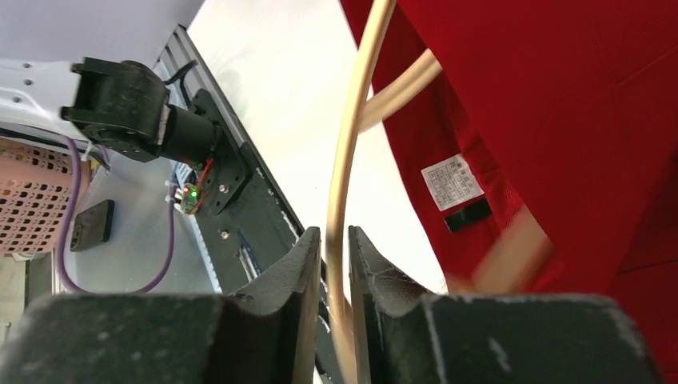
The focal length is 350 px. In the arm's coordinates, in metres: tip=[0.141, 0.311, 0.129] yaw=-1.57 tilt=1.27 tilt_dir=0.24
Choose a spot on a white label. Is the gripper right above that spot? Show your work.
White label: pixel (452, 179)
Going straight down, the gripper lands at: (437, 258)
Gap right in the picture ~ 0.022 m
Gap up in the picture ~ 0.048 m
Picture right, in the arm's axes = (cos(yaw), sin(yaw)) = (cos(-1.57), sin(-1.57)) = (0.001, -1.000)
Picture up, in the arm's axes = (-sin(yaw), cos(yaw)) = (1.000, 0.001)
Move = gap right * picture right + gap up * picture up = 0.022 * (0.001, -1.000) + 0.048 * (1.000, 0.001) = (0.048, -0.022) m
Target = tip + move = (0.141, 0.311) + (0.048, -0.022) = (0.189, 0.289) m
Length of the move = sqrt(0.048**2 + (-0.022)**2) = 0.053 m
Lined up (within 0.02 m)? 0.053 >= 0.02, so no
